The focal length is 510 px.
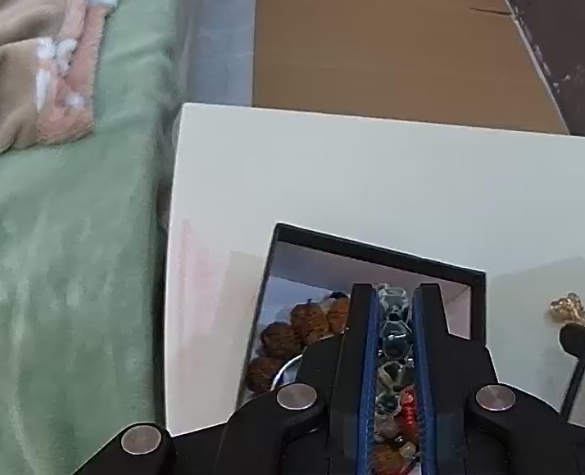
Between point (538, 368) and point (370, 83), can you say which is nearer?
point (538, 368)

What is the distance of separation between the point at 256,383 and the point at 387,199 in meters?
0.145

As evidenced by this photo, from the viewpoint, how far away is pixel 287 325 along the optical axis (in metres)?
0.246

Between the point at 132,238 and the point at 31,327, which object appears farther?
the point at 132,238

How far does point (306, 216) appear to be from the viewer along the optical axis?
11.81 inches

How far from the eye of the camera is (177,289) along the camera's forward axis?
26.7 cm

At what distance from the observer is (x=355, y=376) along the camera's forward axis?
0.088 m

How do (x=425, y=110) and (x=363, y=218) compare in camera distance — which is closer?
(x=363, y=218)

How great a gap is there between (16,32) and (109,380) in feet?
0.739

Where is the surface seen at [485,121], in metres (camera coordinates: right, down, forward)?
(0.395, -0.236, 0.964)

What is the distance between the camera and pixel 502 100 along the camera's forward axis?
100.5cm

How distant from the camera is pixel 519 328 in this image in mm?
284

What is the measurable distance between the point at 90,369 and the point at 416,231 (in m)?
0.208

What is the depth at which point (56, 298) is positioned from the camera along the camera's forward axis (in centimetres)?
25.7

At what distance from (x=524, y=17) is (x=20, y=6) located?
121.8 centimetres

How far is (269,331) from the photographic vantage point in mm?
243

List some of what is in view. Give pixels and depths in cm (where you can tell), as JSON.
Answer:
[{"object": "dark green bead bracelet", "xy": [392, 341]}, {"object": "black jewelry box", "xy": [378, 258], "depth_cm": 23.5}]

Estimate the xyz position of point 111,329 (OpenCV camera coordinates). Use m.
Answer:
(-0.099, 0.051, 0.258)
